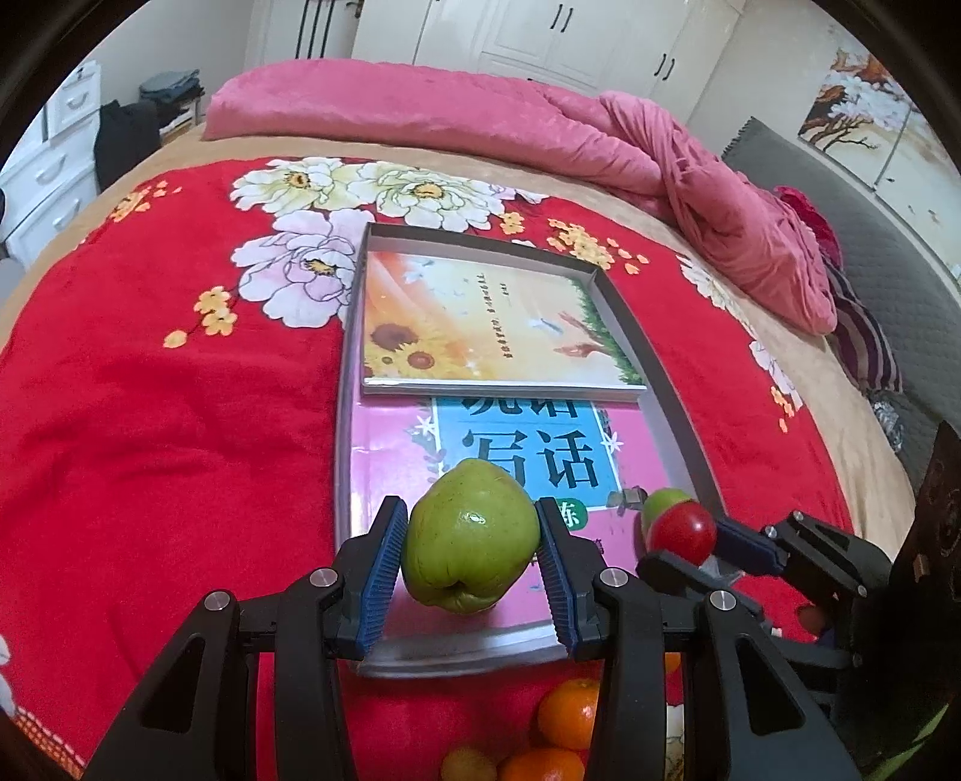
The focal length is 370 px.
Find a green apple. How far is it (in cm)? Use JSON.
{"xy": [469, 543], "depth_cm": 9.1}
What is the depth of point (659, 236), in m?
0.55
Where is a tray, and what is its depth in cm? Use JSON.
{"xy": [672, 396], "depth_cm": 25.1}
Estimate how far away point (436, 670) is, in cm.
11.2
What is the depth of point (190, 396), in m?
0.17
